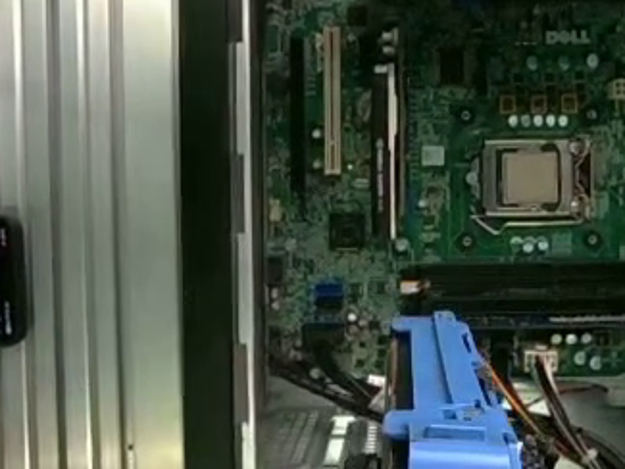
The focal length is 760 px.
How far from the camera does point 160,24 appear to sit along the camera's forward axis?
0.475 meters

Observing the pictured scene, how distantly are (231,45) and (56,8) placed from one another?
23.0 cm

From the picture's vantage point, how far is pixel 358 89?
0.446 metres

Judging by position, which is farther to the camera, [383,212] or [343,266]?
[343,266]

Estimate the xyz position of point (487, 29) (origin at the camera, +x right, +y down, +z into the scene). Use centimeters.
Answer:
(10.4, -12.2, 43.8)

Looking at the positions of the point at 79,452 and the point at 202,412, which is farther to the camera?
the point at 79,452

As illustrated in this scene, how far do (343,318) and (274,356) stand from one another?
4.8 centimetres

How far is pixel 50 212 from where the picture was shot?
0.495 m

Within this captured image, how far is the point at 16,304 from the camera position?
1.598 ft

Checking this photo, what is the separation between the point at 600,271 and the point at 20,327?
352 millimetres

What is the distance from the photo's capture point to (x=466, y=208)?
44.5 cm

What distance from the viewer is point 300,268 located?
458 mm

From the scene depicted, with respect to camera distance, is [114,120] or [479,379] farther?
[114,120]

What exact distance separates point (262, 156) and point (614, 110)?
0.211m

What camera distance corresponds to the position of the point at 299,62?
0.446m

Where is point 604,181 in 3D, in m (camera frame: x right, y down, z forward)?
(0.174, -0.031, 0.435)

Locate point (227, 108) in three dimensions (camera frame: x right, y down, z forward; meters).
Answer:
(-0.033, -0.050, 0.304)

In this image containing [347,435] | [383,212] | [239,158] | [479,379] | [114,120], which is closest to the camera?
[479,379]

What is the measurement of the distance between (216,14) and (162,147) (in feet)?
0.624

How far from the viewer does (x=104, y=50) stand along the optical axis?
1.581 ft

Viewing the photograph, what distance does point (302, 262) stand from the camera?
0.458 m

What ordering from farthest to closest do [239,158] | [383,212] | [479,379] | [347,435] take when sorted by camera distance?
[347,435], [383,212], [239,158], [479,379]

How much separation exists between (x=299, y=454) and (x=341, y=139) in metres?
0.176
